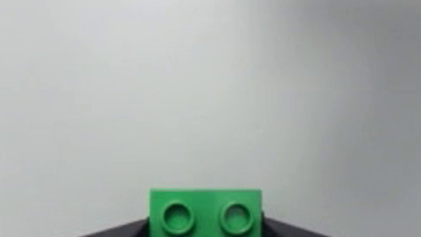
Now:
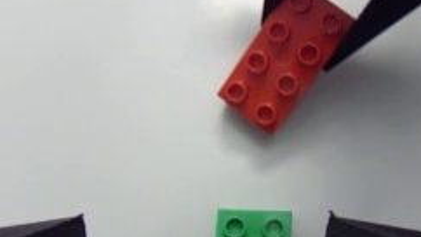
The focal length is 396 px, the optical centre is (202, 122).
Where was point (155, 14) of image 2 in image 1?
out of view
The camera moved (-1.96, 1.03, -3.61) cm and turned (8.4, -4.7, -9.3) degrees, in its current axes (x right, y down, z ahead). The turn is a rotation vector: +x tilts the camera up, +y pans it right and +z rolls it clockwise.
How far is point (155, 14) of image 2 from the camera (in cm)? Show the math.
Same point in image 1: out of view, so can't triangulate
Depth ~ 21.3 cm
